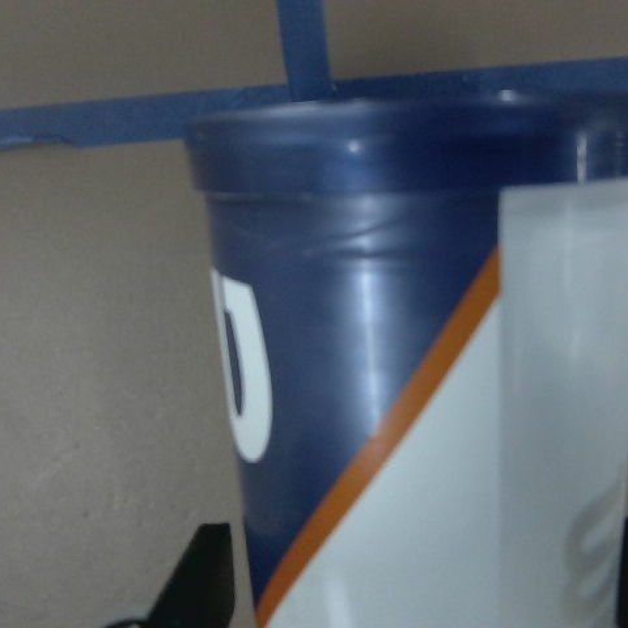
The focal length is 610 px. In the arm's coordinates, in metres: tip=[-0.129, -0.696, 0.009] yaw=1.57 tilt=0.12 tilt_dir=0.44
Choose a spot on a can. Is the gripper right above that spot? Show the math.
Can: pixel (427, 274)
Going straight down, the gripper lands at: (409, 519)
Gap right in the image ≈ -0.003 m
Gap up in the image ≈ 0.077 m
Image right, in the arm's axes = (cos(yaw), sin(yaw)) = (cos(1.57), sin(1.57)) = (0.001, 1.000)
Image up, in the arm's axes = (-sin(yaw), cos(yaw)) = (-1.000, 0.001)
Move = gap right × image right + gap up × image up = -0.003 × (0.001, 1.000) + 0.077 × (-1.000, 0.001) = (-0.077, -0.003) m
New position = tip + move = (-0.129, -0.696) + (-0.077, -0.003) = (-0.206, -0.699) m
Distance to move = √((-0.077)² + (-0.003)²) = 0.077 m
Lined up (within 0.02 m)? 0.077 ≥ 0.02, so no
